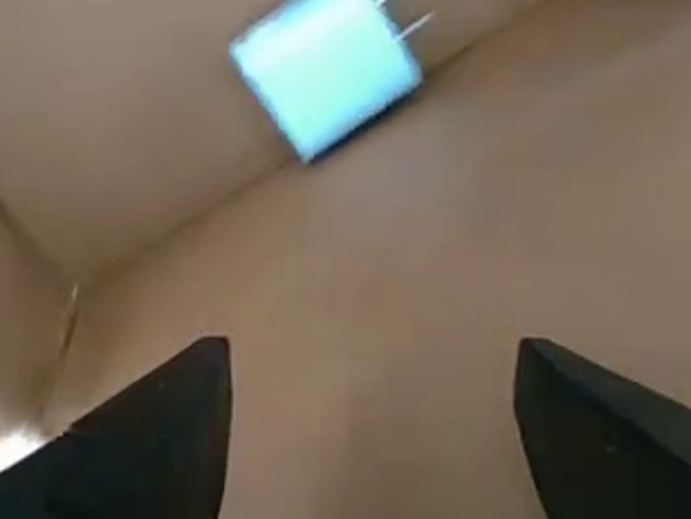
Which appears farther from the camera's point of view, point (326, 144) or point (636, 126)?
point (326, 144)

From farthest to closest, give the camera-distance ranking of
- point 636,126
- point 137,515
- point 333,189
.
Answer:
point 333,189 → point 636,126 → point 137,515

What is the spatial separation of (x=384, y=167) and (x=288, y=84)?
4.4 centimetres

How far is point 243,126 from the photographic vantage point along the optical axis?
0.807 ft

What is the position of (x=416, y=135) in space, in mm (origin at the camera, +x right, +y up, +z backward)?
(21, 38, -224)

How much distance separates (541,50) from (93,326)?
0.536 ft

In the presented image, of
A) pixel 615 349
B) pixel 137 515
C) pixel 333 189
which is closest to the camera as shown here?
pixel 137 515

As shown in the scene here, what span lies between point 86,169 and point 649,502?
0.211 m

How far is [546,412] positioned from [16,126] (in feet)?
0.652

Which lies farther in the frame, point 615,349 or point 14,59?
point 14,59

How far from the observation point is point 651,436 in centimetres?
7.5

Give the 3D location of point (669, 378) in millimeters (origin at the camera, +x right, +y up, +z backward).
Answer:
(52, -19, -120)

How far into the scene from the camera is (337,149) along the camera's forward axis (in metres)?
0.243

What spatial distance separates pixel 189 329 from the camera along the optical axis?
0.198 m

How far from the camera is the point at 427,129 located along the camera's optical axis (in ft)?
0.731

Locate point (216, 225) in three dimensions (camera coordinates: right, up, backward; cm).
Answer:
(-4.3, 1.1, -24.0)

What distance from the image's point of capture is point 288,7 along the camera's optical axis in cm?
23.1

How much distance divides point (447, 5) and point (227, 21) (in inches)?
2.88

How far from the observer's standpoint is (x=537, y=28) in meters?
0.236

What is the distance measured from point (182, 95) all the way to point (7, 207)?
70mm

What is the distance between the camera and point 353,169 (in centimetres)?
22.6

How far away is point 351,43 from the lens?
0.233 metres

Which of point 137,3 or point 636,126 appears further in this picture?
point 137,3
